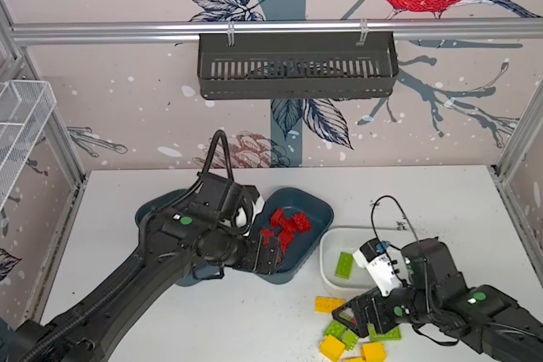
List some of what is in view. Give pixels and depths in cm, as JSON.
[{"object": "black hanging wire basket", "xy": [231, 66], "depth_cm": 97.4}]
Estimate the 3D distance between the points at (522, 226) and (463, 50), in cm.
49.8
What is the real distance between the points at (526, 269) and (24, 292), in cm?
117.7
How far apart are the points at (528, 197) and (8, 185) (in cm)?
121.4
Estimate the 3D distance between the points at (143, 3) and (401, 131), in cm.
71.5
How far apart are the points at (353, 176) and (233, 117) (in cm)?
37.0
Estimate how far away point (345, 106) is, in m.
1.15
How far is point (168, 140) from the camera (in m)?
1.22
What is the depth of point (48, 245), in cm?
116.3
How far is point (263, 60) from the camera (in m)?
0.98
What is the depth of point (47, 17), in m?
0.95
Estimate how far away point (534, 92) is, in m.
1.10
